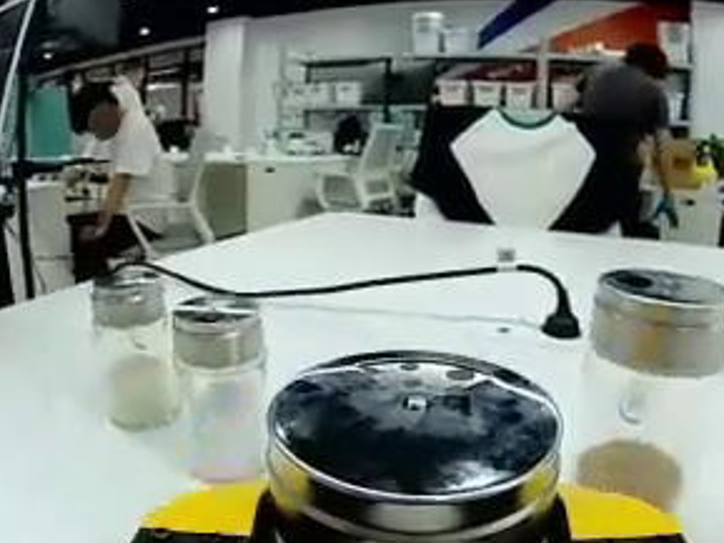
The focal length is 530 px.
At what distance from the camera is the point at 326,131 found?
570.2cm

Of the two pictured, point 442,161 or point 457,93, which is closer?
point 442,161

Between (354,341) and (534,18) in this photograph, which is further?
(534,18)

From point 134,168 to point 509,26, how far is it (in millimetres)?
4197

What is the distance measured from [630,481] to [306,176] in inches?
138.06

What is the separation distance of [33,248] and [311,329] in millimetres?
1961

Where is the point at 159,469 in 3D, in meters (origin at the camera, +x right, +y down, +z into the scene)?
(-0.110, 0.106, 0.255)

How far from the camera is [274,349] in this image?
0.423m

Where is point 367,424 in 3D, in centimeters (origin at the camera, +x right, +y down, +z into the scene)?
(0.1, 2.7, 9.0)

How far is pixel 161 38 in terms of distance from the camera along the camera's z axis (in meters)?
5.211

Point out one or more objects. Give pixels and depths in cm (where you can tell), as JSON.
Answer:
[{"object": "black cable", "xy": [367, 284]}, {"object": "taller jar", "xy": [652, 379], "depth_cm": 15.6}]

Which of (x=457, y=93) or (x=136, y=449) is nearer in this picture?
(x=136, y=449)

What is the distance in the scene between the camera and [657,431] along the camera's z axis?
0.159 m

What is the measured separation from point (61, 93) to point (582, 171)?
162.6 centimetres

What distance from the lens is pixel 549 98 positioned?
4557 millimetres

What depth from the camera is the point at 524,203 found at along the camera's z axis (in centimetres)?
108.2

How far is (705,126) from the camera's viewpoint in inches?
154.00

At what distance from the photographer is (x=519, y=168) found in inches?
43.21
